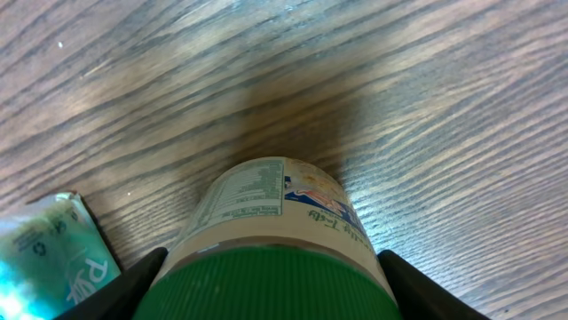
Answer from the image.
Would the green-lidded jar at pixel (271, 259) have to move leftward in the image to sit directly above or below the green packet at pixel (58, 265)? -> yes
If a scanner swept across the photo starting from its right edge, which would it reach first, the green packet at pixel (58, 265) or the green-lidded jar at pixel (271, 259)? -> the green-lidded jar
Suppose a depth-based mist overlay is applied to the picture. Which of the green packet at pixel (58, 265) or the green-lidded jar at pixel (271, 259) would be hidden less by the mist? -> the green-lidded jar
